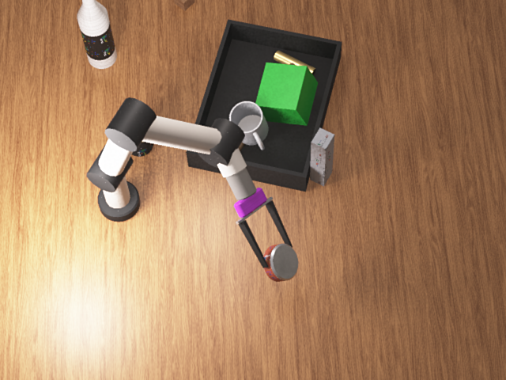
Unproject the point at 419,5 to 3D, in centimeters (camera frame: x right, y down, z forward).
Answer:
(44.1, -48.7, 323.1)

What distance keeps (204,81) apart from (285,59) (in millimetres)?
217

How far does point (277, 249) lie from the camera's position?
9.055ft

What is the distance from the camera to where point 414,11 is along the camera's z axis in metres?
3.224

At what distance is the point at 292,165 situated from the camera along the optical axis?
3.022 meters

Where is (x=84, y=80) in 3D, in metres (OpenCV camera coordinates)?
(-0.435, -0.283, 3.153)

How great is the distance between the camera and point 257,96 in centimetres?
311.5

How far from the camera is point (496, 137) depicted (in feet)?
9.995

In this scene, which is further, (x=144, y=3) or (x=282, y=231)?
(x=144, y=3)

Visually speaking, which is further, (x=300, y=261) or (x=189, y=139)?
(x=300, y=261)

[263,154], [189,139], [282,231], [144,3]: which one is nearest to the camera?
[189,139]

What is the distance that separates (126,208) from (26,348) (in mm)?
408

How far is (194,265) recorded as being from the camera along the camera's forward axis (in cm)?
291.0

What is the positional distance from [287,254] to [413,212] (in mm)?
372

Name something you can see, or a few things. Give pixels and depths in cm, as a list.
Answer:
- can (281, 262): 276.2 cm
- box (287, 93): 295.2 cm

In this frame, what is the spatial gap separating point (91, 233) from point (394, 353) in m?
0.781

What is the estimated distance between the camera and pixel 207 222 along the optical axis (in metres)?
2.960

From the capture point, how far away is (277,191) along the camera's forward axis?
2.994 metres
